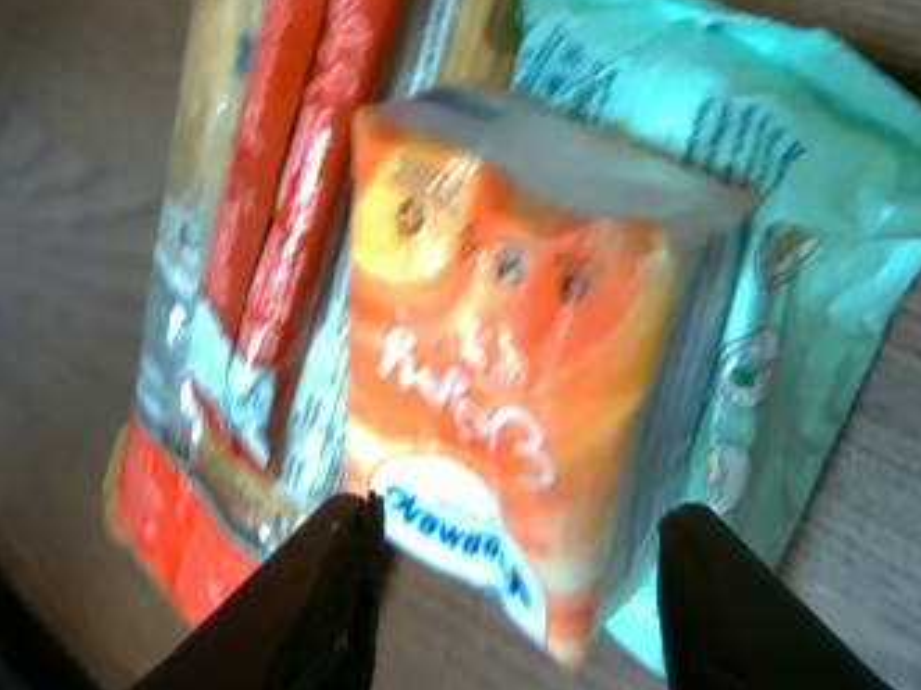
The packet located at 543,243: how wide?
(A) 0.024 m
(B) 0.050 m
(B) 0.050 m
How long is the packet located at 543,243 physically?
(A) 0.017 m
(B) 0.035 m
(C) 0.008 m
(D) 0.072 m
(D) 0.072 m
